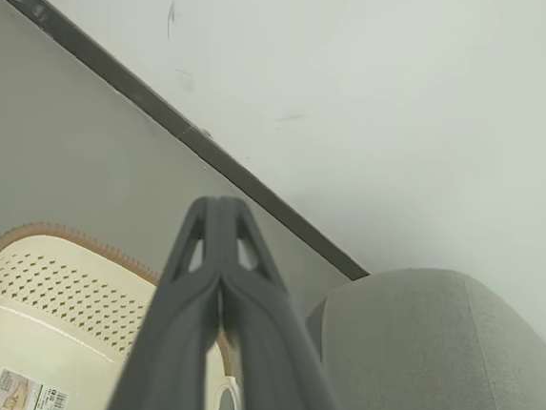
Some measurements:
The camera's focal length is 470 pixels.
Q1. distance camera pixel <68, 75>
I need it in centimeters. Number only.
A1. 77.4

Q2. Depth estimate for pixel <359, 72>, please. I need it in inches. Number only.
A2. 31.4

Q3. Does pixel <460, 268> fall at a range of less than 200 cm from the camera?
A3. Yes

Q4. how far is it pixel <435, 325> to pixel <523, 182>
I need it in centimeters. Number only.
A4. 40.3

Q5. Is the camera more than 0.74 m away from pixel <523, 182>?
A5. Yes

